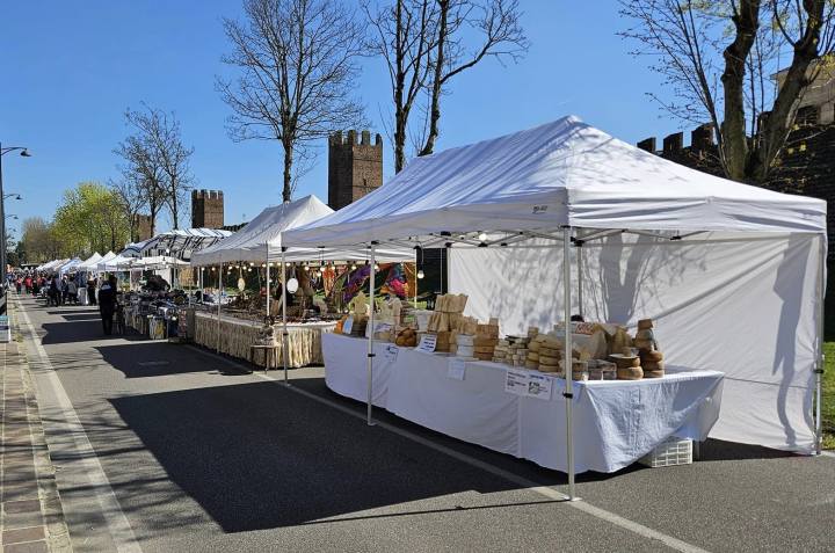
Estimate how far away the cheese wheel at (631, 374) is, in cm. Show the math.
Edges: (616, 374), (643, 372)
Real size: about 22.6 cm
Size in pixels = sqrt((643 - 616)^2 + (374 - 372)^2) = 27 px
Focal length: about 650 px
Depth = focal length * real size / size in pixels = 650 * 22.6 / 27 = 544.1 cm
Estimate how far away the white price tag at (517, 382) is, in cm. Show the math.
Edges: (516, 369), (516, 394)
Real size: about 21.9 cm
Size in pixels = 394 - 369 = 25 px
Depth = focal length * real size / size in pixels = 650 * 21.9 / 25 = 569.4 cm
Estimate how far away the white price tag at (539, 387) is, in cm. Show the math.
Edges: (539, 375), (539, 398)
Real size: about 20.2 cm
Size in pixels = 398 - 375 = 23 px
Depth = focal length * real size / size in pixels = 650 * 20.2 / 23 = 570.9 cm
